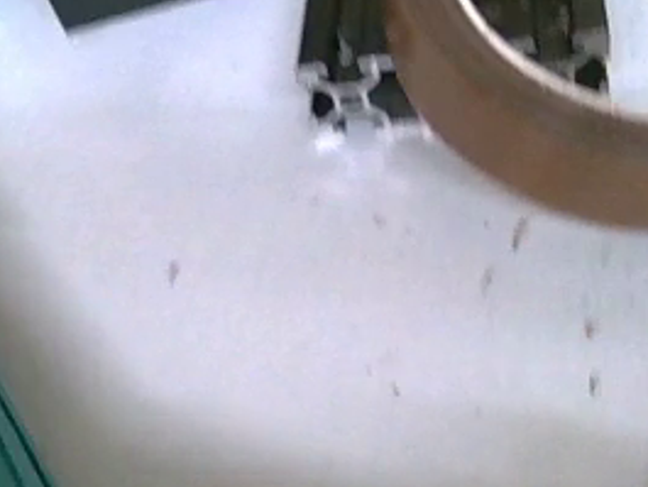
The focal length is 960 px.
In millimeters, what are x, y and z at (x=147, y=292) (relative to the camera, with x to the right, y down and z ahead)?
(-37, 10, 196)

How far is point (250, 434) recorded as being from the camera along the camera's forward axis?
17.2 centimetres

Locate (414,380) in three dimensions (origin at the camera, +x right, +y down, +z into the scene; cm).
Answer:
(1.6, 2.4, 17.2)

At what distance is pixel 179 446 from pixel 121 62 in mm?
114

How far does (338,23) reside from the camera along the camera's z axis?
0.202 m

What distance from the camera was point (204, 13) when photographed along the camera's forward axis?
24.9 centimetres

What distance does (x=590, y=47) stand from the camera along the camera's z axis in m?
0.186

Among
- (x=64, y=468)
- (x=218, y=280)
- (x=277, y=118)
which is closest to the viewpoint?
(x=64, y=468)

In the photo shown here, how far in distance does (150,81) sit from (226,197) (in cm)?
4.7

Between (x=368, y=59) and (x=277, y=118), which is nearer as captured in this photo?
(x=368, y=59)

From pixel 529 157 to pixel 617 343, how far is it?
3.5 centimetres

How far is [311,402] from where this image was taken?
17.3 cm

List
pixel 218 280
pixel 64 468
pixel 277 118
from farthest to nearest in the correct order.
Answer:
pixel 277 118 > pixel 218 280 > pixel 64 468

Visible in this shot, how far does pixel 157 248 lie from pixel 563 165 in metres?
0.086

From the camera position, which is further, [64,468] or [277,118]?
[277,118]

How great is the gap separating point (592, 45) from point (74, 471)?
0.126m

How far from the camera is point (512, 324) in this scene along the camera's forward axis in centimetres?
17.5

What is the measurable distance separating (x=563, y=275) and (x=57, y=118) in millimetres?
129

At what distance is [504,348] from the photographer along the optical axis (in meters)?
0.173

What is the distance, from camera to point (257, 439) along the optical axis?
17.1 centimetres

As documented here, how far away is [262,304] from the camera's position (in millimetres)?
189

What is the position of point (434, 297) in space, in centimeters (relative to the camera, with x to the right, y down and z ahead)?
(2.0, 1.0, 18.2)
